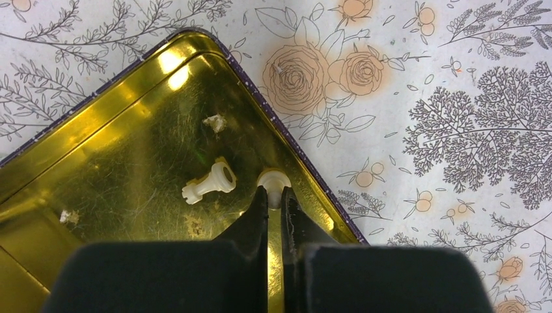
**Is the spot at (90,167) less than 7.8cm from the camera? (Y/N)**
N

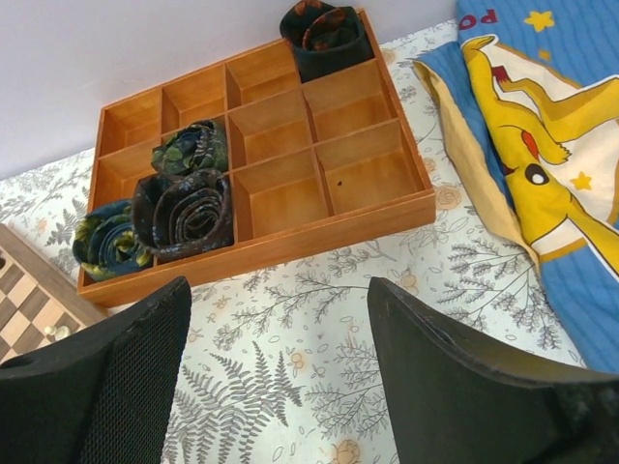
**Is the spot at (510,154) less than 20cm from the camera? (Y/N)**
N

